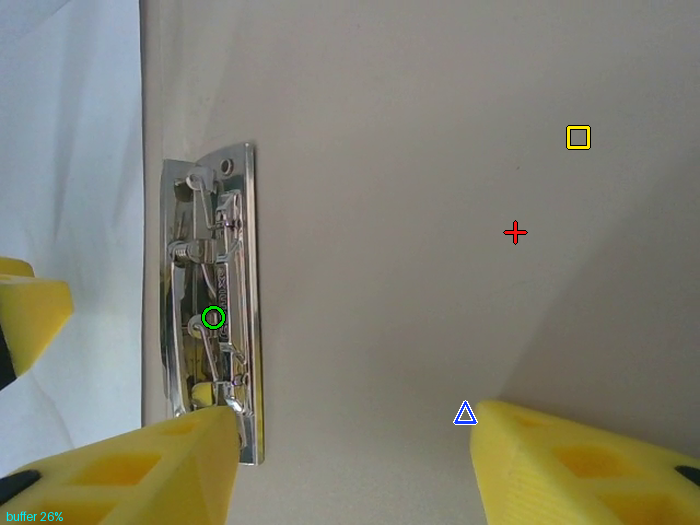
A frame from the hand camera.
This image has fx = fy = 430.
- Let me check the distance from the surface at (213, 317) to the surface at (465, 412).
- Roughly 8.4 centimeters.
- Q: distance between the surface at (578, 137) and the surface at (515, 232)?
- Looks like 2.2 centimeters.
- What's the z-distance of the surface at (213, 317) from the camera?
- Depth: 13.9 centimeters.
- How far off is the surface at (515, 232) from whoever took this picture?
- About 9.3 centimeters from the camera.
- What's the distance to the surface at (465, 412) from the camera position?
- The surface at (465, 412) sits about 9.7 centimeters away.
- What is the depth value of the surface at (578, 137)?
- I'd estimate 8.6 centimeters.
